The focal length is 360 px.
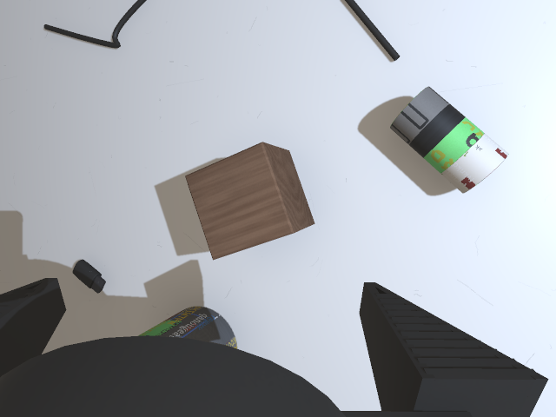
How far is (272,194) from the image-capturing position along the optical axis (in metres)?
0.214

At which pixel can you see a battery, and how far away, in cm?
[447, 140], 20.4 cm

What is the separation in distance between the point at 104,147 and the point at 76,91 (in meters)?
0.062

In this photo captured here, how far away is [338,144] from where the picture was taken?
257mm

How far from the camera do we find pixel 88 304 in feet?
1.124

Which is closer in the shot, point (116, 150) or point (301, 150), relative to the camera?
point (301, 150)

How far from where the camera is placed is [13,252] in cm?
37.2

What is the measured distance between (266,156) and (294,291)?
0.376 feet

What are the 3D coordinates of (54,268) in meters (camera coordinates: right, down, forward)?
(-0.223, 0.059, 0.354)

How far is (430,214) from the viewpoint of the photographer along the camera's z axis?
9.45 inches

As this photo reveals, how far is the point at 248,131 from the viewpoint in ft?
0.914

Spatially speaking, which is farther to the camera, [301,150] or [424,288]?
[301,150]

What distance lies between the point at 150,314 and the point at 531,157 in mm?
315

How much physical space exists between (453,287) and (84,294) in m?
0.324

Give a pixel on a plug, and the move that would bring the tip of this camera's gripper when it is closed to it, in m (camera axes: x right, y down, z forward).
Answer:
(89, 275), offset (-0.152, 0.032, 0.204)

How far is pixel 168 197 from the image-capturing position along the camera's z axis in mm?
306

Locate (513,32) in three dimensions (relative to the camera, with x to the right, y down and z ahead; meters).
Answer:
(0.145, -0.108, 0.219)

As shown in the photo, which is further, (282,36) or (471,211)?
(282,36)

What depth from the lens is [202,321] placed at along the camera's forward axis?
0.273m

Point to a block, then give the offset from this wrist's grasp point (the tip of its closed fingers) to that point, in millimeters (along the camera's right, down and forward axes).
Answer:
(249, 199), offset (5, -36, 95)
